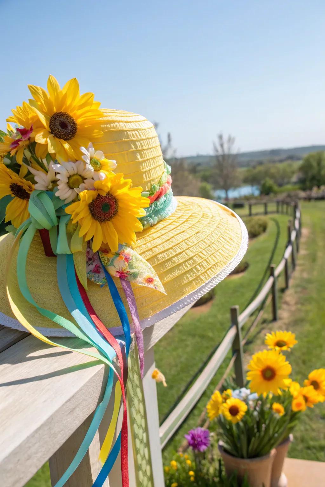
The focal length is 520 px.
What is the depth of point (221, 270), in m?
0.852
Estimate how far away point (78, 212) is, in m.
0.759
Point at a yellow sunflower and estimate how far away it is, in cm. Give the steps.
Position in the image: (63, 119)
Opposite edges: (49, 76), (78, 159)
Apparent size = √((78 - 49)² + (159 - 76)²) = 88 px
True size ≈ 12.8 cm
Depth = focal length · true size / apparent size = 520 · 12.8 / 88 = 75.6 cm
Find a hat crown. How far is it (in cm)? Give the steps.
Position in the image: (131, 146)
Opposite edges: (105, 108), (156, 182)
Apparent size = √((156 - 105)² + (182 - 108)²) = 90 px
True size ≈ 14.2 cm
Depth = focal length · true size / apparent size = 520 · 14.2 / 90 = 82.0 cm
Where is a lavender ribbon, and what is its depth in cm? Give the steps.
Position in the image: (134, 320)
Opposite edges: (124, 279), (142, 378)
Apparent size = √((142 - 124)² + (378 - 279)²) = 101 px
True size ≈ 14.8 cm
Depth = focal length · true size / apparent size = 520 · 14.8 / 101 = 76.2 cm
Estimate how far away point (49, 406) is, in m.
0.640
